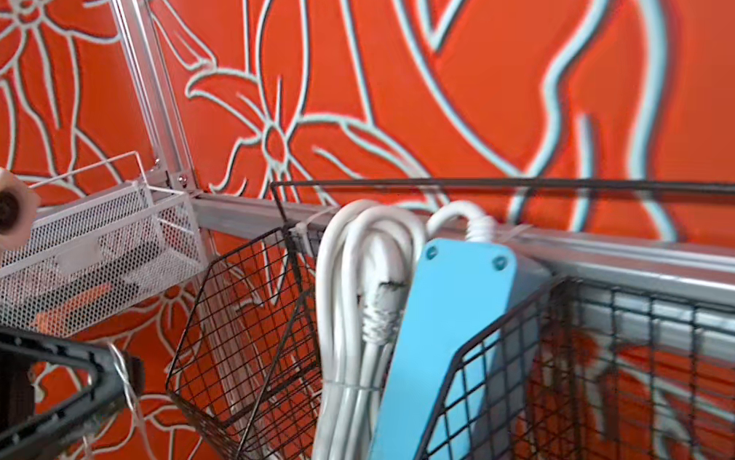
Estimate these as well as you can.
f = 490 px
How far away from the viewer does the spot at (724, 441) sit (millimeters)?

267 millimeters

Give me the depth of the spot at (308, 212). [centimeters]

41.3 centimeters

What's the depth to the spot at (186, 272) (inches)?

19.5 inches

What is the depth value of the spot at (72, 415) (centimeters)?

16.3 centimeters

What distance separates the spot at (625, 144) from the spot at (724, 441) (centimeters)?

13.4 centimeters

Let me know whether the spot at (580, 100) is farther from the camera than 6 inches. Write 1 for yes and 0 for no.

1

